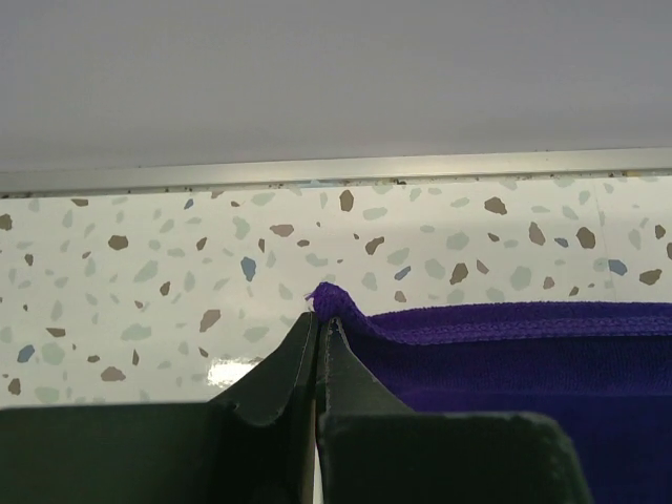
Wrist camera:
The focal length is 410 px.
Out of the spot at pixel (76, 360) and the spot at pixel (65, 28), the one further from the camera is the spot at pixel (76, 360).
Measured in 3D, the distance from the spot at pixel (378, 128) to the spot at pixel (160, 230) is 21.2 centimeters.
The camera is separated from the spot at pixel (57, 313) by 35.0 centimeters.
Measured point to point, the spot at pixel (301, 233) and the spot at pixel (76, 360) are 21.6 centimeters apart.
